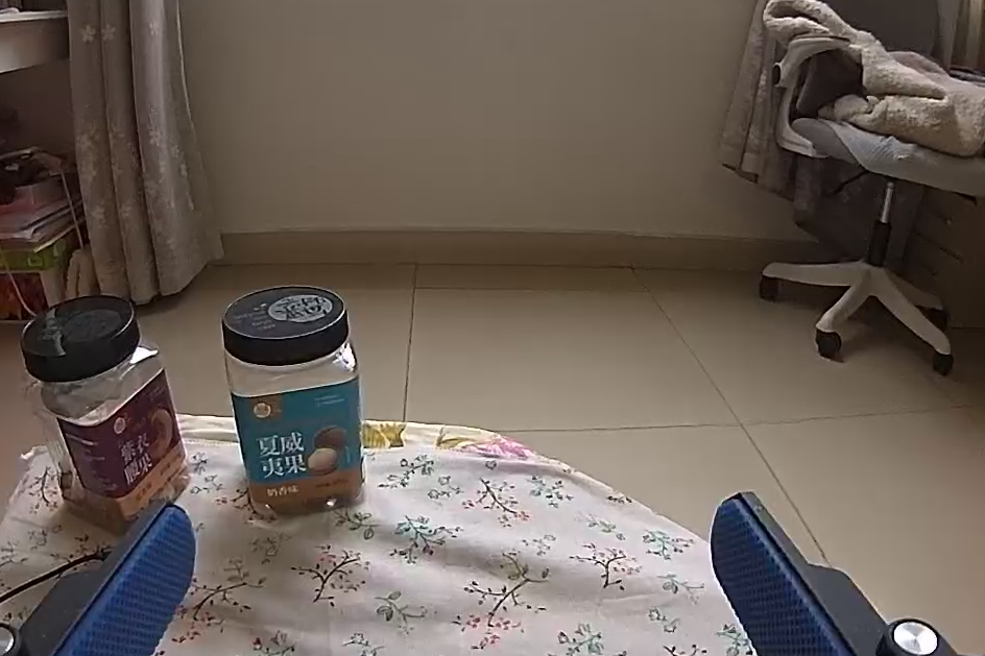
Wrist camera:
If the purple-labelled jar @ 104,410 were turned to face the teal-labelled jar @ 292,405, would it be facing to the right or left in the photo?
right

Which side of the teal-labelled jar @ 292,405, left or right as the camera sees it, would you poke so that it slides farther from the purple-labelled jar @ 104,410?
left

